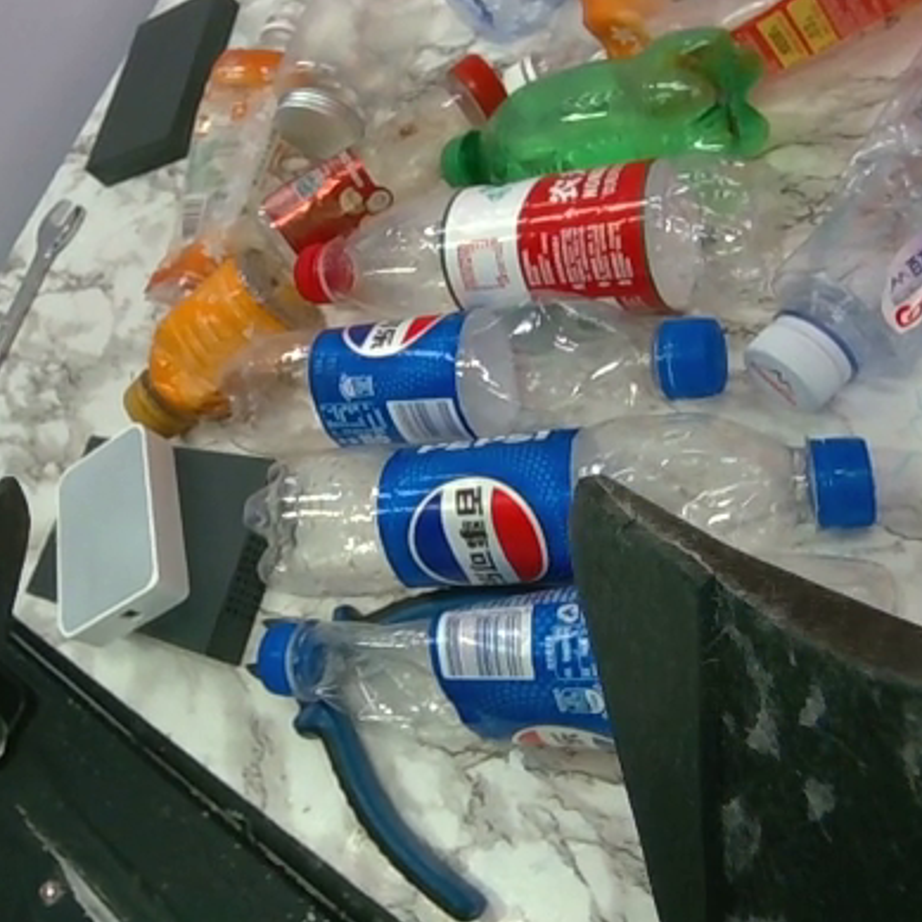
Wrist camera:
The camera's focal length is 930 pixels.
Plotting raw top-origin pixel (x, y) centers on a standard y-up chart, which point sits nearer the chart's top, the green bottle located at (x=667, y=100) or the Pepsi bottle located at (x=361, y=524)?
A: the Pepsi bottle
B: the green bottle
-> A
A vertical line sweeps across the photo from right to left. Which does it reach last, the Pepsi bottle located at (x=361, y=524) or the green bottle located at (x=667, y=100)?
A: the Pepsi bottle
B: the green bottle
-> A
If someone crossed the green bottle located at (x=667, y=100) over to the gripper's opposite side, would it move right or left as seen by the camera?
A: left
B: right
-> A
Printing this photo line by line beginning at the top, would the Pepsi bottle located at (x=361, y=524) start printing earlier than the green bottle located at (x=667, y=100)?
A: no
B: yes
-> A
